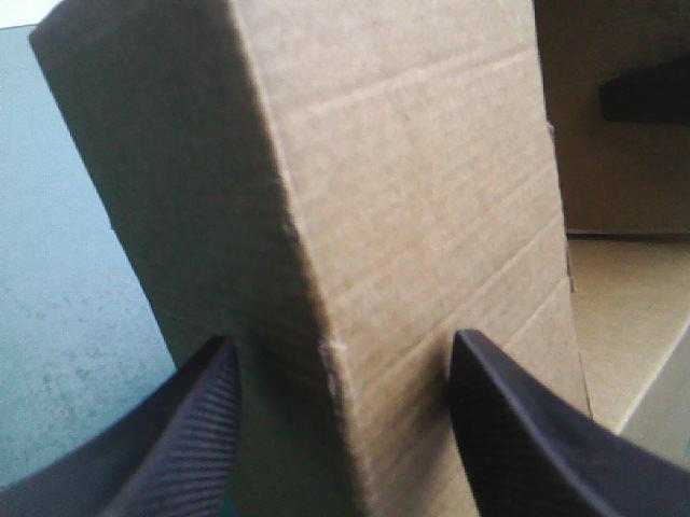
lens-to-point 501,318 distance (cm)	14
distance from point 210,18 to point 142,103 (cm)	4
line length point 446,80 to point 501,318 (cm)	6
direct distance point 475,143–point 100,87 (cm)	9
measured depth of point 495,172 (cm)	14
